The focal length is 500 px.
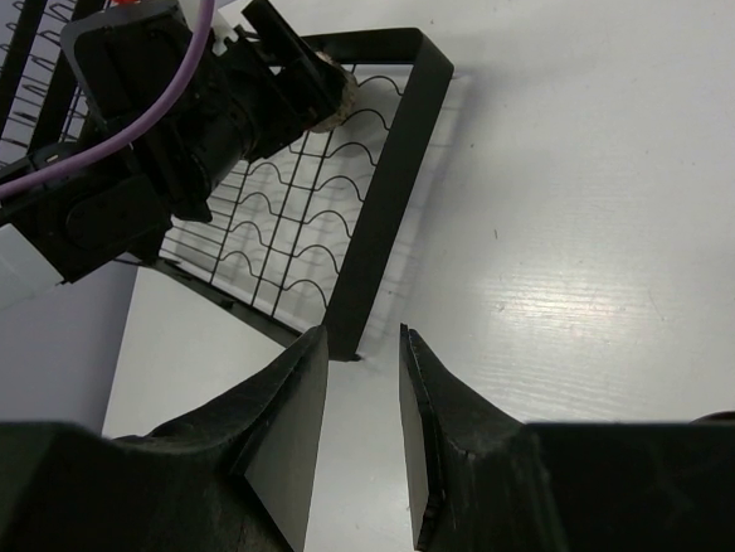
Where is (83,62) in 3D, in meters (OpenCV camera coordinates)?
(-0.153, -0.115, 0.269)

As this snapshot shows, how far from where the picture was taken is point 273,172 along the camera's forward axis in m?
0.573

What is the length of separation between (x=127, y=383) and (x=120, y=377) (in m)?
0.028

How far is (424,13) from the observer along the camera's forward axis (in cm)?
49.3

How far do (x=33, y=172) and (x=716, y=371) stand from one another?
1.394 feet

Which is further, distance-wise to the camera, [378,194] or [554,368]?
[378,194]

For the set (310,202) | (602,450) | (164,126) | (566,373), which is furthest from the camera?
(310,202)

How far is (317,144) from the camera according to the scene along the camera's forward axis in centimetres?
52.9

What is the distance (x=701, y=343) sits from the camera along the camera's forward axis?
291 mm

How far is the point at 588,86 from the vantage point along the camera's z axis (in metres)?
0.370

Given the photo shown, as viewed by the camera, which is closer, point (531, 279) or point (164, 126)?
point (164, 126)

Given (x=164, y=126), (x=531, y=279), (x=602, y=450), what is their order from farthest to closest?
1. (x=531, y=279)
2. (x=164, y=126)
3. (x=602, y=450)

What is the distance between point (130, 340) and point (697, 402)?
71.7 cm

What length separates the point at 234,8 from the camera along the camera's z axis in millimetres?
754

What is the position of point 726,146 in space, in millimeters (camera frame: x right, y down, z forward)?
(226, -81, 303)

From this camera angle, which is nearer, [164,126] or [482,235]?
[164,126]

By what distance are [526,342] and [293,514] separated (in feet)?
0.967

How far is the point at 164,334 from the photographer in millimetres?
686

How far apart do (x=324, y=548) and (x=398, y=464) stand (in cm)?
11.3

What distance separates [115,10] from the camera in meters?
0.285

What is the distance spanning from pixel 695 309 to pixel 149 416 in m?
0.641

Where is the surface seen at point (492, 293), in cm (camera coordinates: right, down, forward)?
(9.8, 1.3, 38.6)

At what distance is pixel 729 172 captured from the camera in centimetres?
30.0
